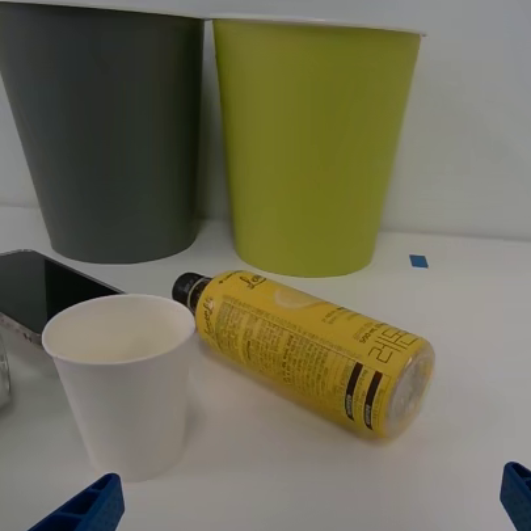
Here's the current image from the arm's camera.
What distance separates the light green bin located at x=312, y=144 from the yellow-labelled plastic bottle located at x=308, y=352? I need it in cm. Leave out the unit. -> 23.0
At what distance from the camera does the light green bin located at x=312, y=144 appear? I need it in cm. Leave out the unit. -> 45.7
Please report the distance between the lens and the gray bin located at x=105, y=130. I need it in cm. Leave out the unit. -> 45.8
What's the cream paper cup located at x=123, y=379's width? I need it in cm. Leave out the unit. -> 6.2
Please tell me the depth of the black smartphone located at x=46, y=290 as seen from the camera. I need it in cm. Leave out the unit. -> 38.9
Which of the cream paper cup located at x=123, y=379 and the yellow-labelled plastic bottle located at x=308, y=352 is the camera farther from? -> yellow-labelled plastic bottle
